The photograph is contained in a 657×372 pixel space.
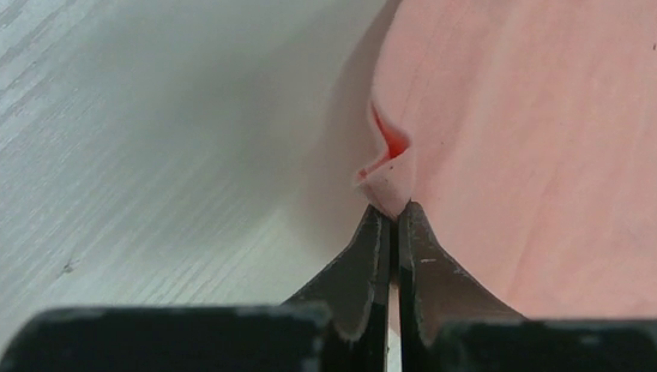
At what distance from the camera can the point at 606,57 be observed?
227 millimetres

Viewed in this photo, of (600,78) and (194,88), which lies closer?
(194,88)

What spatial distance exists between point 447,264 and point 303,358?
0.222ft

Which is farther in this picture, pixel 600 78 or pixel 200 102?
pixel 600 78

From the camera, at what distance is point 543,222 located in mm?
236

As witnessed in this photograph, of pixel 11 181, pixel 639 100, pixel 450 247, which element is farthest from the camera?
pixel 639 100

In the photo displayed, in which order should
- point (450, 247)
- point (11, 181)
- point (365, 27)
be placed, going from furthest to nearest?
point (450, 247), point (365, 27), point (11, 181)

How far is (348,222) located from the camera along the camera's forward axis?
0.198m

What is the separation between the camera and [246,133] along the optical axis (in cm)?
17.7

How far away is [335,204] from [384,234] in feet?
0.255

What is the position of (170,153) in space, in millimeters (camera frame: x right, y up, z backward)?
(-48, 11, -170)

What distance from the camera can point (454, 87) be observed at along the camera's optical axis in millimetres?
198

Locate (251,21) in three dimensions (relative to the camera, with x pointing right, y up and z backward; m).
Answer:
(-0.024, 0.053, -0.168)

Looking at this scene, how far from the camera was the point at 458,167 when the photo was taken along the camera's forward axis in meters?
0.207

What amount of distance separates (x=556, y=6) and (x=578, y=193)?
0.299 feet

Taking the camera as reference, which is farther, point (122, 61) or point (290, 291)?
point (290, 291)

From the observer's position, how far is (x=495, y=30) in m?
0.198

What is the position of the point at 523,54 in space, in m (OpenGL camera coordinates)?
(0.082, 0.055, -0.207)

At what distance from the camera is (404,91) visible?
19.1 centimetres

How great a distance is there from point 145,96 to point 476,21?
12.2 centimetres

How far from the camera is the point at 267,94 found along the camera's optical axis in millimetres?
176

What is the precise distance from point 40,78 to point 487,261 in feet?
0.587

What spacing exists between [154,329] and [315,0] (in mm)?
155
